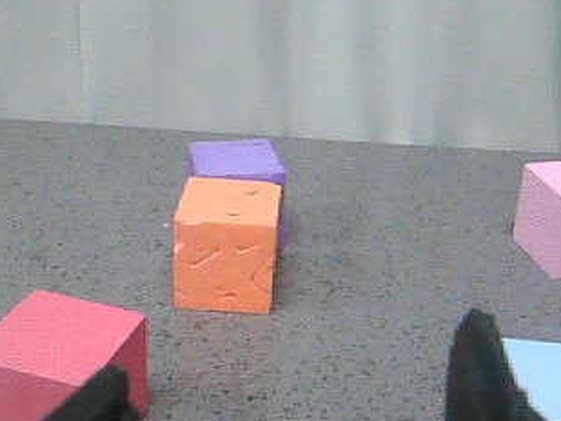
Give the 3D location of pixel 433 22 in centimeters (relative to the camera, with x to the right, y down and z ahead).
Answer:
(12.9, -15.8, 75.2)

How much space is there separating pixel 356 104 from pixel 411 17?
3.54 inches

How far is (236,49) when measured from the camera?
77.9cm

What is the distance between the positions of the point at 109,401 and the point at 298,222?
1.822 ft

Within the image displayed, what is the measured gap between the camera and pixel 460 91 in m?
0.778

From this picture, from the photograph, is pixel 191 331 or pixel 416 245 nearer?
pixel 191 331

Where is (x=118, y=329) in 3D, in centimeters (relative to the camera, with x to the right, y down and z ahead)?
(-7.6, 5.6, 42.2)

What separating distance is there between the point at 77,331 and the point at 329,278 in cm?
21.2

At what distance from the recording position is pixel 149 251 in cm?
61.2

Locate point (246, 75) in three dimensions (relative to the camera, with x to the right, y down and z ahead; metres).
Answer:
(-0.030, -0.119, 0.788)

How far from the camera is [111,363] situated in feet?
1.327

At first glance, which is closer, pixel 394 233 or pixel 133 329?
pixel 133 329

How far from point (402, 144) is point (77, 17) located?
0.303 meters

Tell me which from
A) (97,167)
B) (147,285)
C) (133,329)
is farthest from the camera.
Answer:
(97,167)

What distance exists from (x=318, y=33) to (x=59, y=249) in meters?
0.299

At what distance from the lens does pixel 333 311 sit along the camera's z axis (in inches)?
21.76

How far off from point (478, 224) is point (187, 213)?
0.802 feet

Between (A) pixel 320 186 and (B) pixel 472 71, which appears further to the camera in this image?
(B) pixel 472 71

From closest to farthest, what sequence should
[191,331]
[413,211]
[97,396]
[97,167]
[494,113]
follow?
1. [97,396]
2. [191,331]
3. [413,211]
4. [97,167]
5. [494,113]

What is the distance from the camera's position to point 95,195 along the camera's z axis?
686 mm

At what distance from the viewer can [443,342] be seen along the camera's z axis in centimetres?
52.6

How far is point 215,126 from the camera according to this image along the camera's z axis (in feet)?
2.664

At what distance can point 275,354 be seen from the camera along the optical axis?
1.675ft
